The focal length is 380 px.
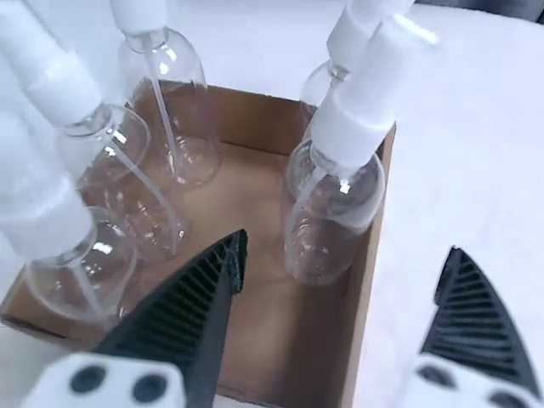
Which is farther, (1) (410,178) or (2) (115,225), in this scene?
(1) (410,178)

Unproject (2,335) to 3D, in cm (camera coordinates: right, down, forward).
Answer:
(-15.6, 7.4, 21.5)

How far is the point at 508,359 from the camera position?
0.255 feet

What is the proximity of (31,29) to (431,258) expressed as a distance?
9.04 inches

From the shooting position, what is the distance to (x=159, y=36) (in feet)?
0.55

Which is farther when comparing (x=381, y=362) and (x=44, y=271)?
(x=381, y=362)

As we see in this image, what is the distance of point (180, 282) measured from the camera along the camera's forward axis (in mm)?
104

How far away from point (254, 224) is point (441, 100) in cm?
19.4

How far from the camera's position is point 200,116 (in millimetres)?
220

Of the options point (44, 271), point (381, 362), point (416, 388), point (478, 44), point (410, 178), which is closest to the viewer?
point (416, 388)

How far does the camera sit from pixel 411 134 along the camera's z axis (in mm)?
299

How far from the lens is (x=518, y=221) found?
0.843 feet

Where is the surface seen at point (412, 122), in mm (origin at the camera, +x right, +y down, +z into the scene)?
(106, -65, 306)

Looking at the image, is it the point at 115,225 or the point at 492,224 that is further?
the point at 492,224

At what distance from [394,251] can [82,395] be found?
8.15 inches

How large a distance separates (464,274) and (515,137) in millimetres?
245

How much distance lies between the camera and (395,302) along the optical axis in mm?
226

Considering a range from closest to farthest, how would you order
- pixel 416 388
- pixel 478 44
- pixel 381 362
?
pixel 416 388, pixel 381 362, pixel 478 44

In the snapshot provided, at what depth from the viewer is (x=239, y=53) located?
35.2cm

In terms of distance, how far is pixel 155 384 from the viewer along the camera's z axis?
0.237 feet

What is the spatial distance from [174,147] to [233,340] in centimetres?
11.6

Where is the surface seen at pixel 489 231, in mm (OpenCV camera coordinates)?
(137, 18, 252)

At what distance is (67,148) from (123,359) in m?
0.10
